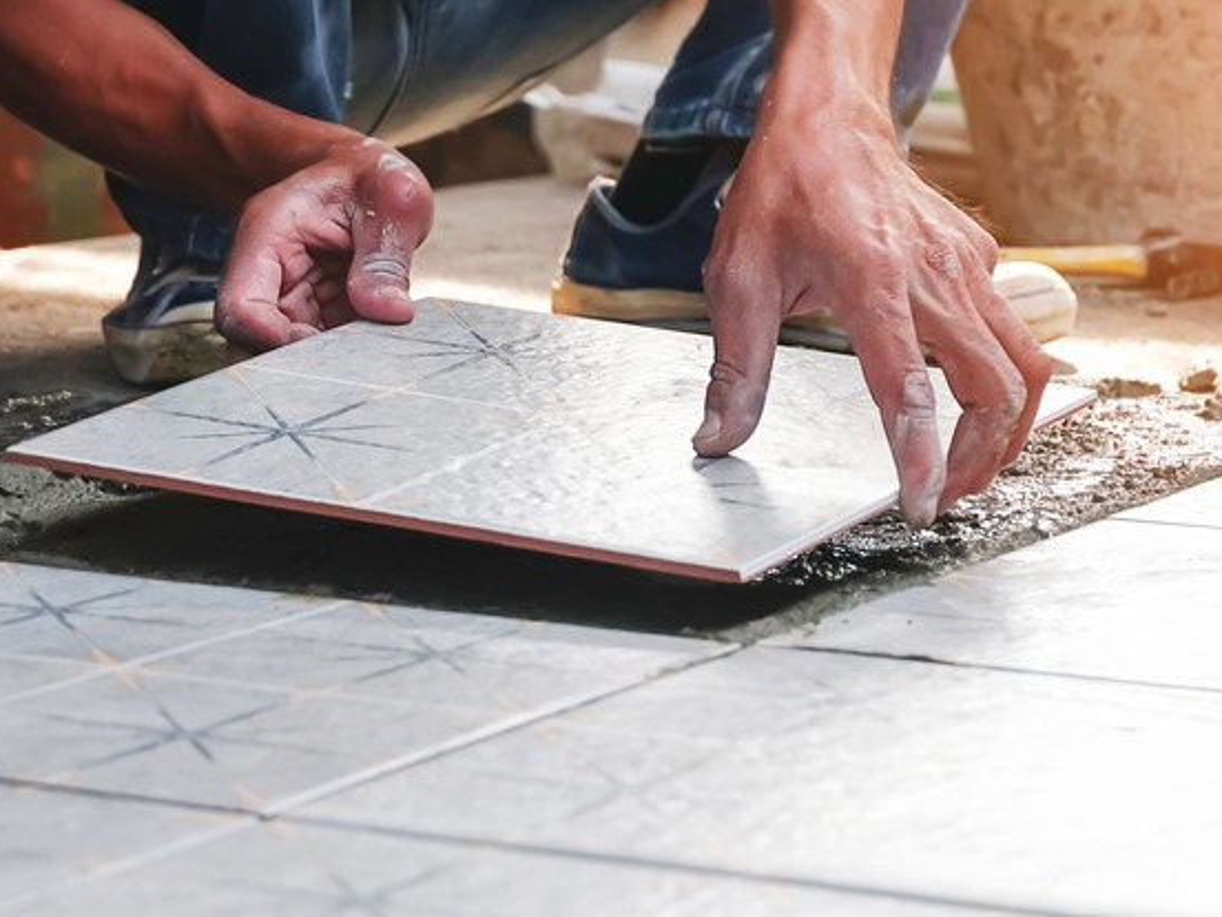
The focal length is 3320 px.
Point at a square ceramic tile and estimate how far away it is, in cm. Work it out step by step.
Location: (512, 444)
Edge pixels: (7, 452), (1088, 399)
Size in the image = sqrt((1088 - 7)**2 + (452 - 399)**2) = 1082 px
Actual size ~ 41.0 cm
Distance from the camera = focal length * actual size / size in the image = 3320 * 41.0 / 1082 = 125.8 cm
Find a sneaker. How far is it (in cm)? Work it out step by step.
Location: (676, 262)
Edge pixels: (565, 258), (1074, 311)
Size in the image = sqrt((1074 - 565)**2 + (311 - 258)**2) = 512 px
Actual size ~ 27.0 cm
Distance from the camera = focal length * actual size / size in the image = 3320 * 27.0 / 512 = 175.1 cm
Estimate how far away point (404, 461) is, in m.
1.24
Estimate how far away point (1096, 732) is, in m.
1.07
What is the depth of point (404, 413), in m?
1.28
